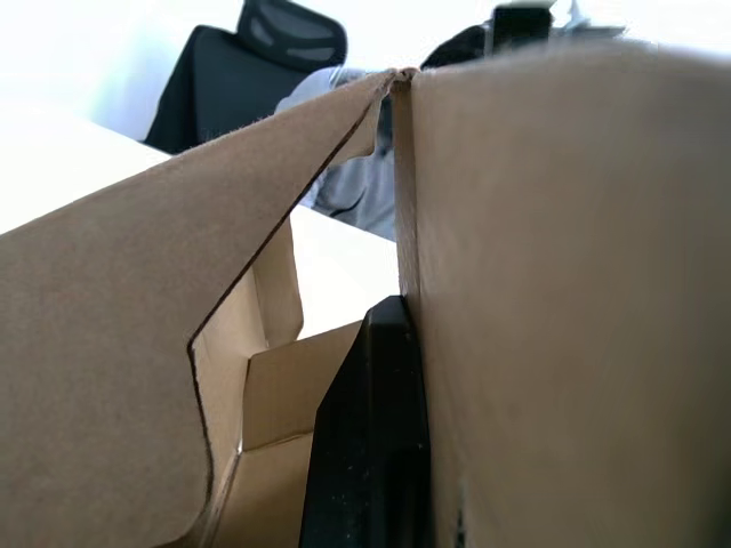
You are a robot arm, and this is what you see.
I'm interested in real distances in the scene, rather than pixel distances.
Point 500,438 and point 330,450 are two centimetres apart.
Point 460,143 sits six centimetres from the camera.
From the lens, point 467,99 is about six centimetres away.
